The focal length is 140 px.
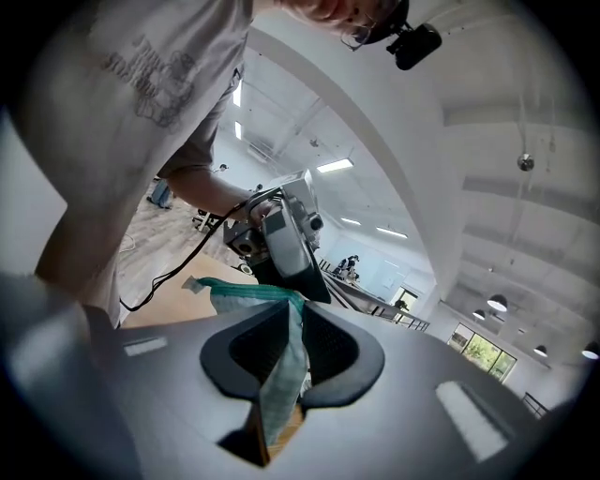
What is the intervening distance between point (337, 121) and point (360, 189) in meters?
2.71

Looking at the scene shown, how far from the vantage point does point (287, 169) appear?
6.10m

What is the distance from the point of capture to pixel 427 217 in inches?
57.28

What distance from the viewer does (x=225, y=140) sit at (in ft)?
15.64

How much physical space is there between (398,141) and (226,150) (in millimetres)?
6079

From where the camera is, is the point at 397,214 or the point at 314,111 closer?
the point at 314,111

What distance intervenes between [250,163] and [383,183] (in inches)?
201.42

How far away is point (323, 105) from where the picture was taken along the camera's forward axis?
219.6cm

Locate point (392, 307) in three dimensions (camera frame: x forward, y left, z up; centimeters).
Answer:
(198.4, -158.0, -124.9)

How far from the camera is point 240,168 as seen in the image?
534.4 cm

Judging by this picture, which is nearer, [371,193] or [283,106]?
[283,106]

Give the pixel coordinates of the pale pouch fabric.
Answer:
(279, 375)

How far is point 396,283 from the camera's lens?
424.1cm

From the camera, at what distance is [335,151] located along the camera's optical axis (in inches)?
143.14

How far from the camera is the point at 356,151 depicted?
10.258ft

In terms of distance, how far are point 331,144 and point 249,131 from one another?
3.30 metres

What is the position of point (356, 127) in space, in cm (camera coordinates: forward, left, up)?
(95.5, -47.4, 87.4)

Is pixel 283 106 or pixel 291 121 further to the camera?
pixel 291 121
